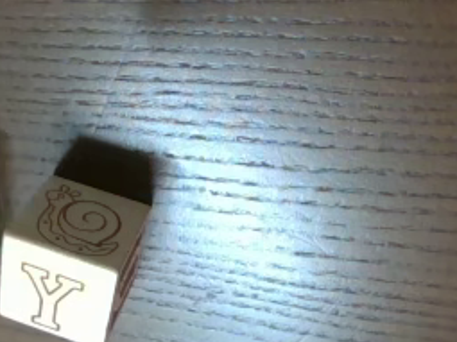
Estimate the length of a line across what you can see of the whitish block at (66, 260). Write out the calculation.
Real size ≈ 3.9 cm
Opposite edges: (44, 329), (91, 188)
Apparent size = √((91 − 44)² + (329 − 188)²) = 149 px
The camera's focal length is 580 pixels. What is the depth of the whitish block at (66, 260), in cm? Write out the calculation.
Distance = focal length × real size ÷ apparent size = 580 × 3.9 ÷ 149 = 15.2 cm
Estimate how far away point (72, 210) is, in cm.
15.1
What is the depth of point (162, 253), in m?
0.17
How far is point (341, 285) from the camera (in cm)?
15.9
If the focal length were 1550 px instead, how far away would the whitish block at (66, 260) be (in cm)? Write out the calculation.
Distance = focal length × real size ÷ apparent size = 1550 × 3.9 ÷ 149 = 40.6 cm
